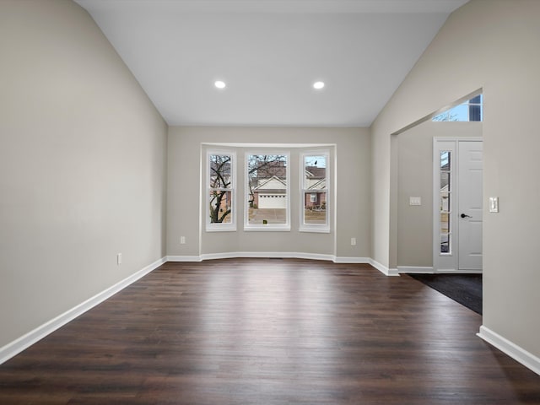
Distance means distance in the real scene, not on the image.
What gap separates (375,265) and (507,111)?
331cm

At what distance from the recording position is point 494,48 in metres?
2.33

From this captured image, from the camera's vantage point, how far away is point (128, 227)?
12.5ft

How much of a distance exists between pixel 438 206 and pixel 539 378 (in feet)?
10.3

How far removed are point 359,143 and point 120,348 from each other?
15.6 feet

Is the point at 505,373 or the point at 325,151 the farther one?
the point at 325,151

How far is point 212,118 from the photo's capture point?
5.01 meters

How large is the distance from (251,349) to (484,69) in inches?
118

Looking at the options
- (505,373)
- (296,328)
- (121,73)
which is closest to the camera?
(505,373)

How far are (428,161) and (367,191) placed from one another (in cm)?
111

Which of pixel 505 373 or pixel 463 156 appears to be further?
pixel 463 156

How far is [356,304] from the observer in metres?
3.17

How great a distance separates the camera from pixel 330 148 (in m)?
5.59

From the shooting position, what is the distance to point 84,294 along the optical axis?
292cm

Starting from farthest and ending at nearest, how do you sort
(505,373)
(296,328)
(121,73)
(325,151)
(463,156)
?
(325,151) → (463,156) → (121,73) → (296,328) → (505,373)

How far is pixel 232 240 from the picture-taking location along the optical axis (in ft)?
18.9

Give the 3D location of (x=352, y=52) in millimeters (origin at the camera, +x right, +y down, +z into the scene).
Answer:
(1004, -1828, 3488)

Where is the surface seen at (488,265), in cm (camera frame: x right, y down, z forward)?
(181, 52, 238)

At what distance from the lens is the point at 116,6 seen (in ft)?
9.52

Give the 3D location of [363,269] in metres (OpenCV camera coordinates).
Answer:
(1.57, 1.13, 4.81)

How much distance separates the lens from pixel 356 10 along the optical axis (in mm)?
2932

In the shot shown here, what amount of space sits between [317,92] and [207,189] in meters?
2.72

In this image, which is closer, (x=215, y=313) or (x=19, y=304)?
(x=19, y=304)
